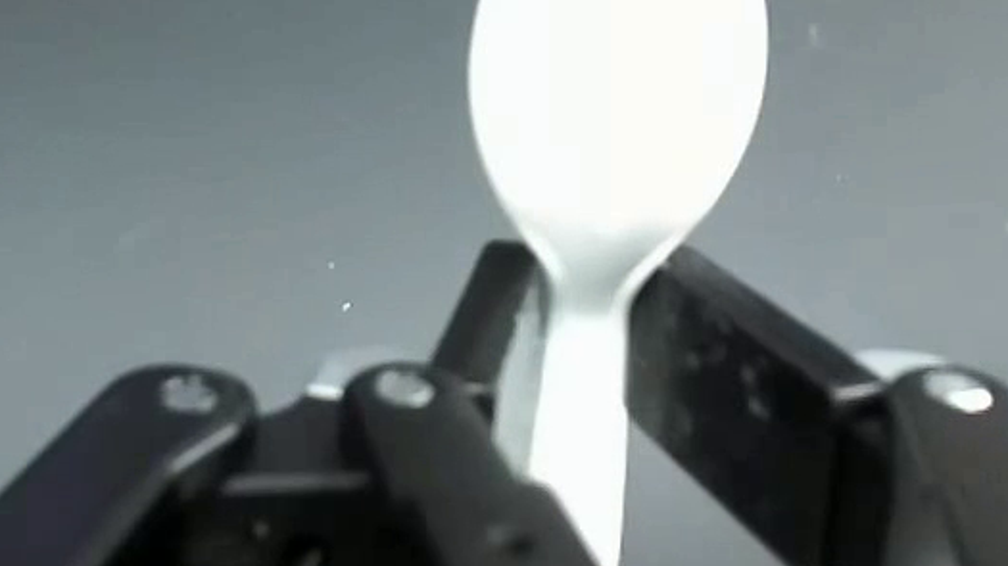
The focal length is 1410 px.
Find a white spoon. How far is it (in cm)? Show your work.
Position in the image: (619, 29)
Edges: (476, 143), (707, 208)
Size in the image = √((707 - 476)² + (208 - 143)²) = 240 px
Physical size ≈ 2.7 cm
Distance from the camera = focal length · physical size / size in the image = 1410 · 2.7 / 240 = 15.9 cm
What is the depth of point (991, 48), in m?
0.695
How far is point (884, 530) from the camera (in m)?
0.099
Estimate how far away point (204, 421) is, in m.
0.119
